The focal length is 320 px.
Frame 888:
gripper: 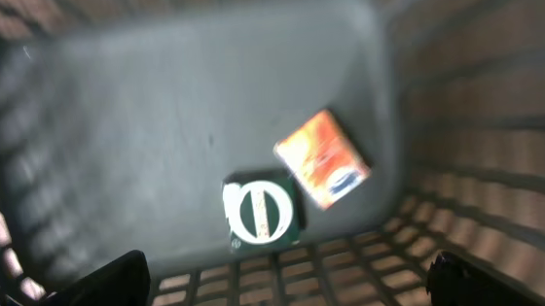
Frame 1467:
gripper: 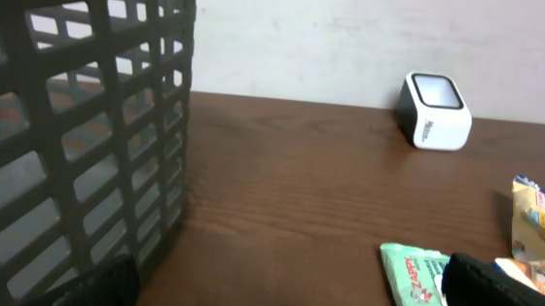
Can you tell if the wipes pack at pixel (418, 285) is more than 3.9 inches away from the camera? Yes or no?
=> Yes
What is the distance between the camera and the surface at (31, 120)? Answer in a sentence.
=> It's roughly 4.4 inches from the lens.
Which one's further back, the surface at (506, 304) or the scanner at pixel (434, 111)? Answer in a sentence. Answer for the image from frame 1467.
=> The scanner at pixel (434, 111) is more distant.
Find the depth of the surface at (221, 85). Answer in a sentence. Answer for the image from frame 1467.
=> That's 23.8 inches.
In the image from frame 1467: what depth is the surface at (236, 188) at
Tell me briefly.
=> Approximately 14.6 inches.
